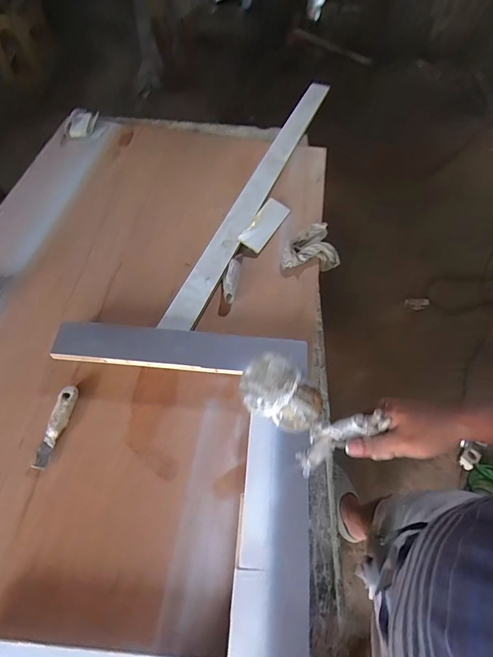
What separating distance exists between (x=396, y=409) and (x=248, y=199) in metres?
0.77

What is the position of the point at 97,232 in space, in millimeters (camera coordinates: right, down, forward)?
(-363, -234, 959)

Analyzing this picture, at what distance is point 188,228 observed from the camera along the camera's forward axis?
0.98 meters

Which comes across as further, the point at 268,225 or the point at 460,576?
the point at 268,225

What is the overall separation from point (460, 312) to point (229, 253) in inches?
53.04

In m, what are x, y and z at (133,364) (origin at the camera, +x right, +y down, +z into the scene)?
(-0.216, 0.068, 0.751)

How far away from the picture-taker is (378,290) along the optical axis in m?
1.80

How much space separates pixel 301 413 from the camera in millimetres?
487

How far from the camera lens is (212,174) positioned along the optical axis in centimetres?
106.1

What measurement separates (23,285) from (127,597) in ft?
2.13

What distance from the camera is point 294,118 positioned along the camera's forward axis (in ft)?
3.95

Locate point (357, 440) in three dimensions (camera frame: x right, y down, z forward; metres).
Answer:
(0.136, 0.138, 0.484)

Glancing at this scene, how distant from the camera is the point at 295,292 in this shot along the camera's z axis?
3.018 ft

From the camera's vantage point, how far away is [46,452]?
2.253 feet

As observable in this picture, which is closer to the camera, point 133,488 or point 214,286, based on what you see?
point 133,488

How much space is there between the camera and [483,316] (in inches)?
71.15

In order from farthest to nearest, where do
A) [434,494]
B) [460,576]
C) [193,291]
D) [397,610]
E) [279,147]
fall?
1. [279,147]
2. [193,291]
3. [434,494]
4. [397,610]
5. [460,576]

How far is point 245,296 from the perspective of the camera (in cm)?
89.2

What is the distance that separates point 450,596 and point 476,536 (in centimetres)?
5.5

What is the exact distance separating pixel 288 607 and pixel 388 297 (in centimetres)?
151.1

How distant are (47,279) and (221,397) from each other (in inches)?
19.17

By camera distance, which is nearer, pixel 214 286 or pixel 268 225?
pixel 214 286

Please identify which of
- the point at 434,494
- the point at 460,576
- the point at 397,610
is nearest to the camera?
the point at 460,576
